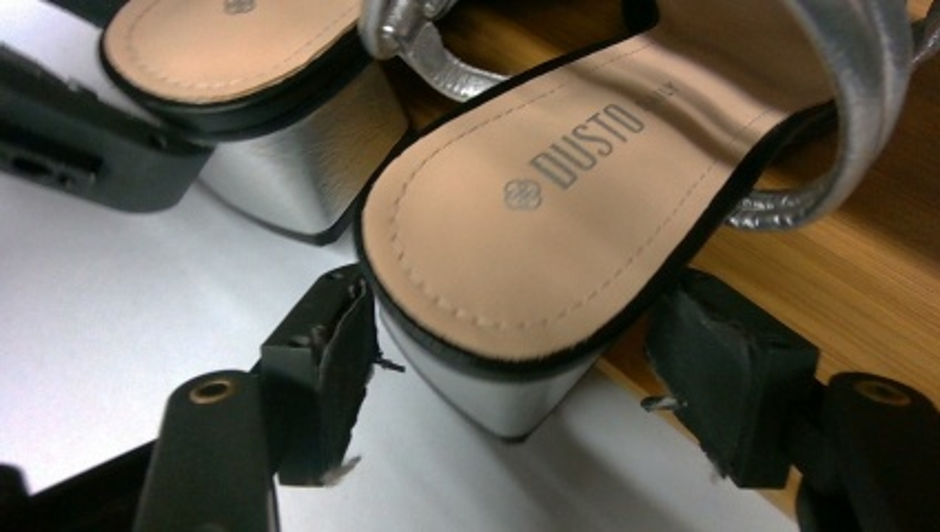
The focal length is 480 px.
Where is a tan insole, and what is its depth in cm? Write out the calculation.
Pixel: (198, 49)
Endpoints: (105, 52), (322, 52)
Apparent size = 322 − 105 = 217 px
Physical size ≈ 4.6 cm
Distance = focal length × physical size ÷ apparent size = 480 × 4.6 ÷ 217 = 10.2 cm
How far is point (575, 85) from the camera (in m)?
0.103
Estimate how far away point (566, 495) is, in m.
0.122
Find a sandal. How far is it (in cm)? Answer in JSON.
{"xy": [544, 211], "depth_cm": 8.4}
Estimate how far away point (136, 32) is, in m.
0.104
